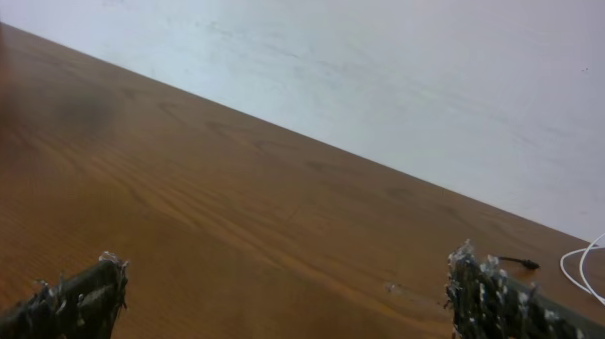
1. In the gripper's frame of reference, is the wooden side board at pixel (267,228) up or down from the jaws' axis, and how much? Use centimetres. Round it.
down: 14
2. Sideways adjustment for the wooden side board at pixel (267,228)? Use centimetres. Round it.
left: 2
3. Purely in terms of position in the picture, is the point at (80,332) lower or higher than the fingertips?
lower
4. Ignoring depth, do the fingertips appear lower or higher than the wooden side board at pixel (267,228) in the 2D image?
lower
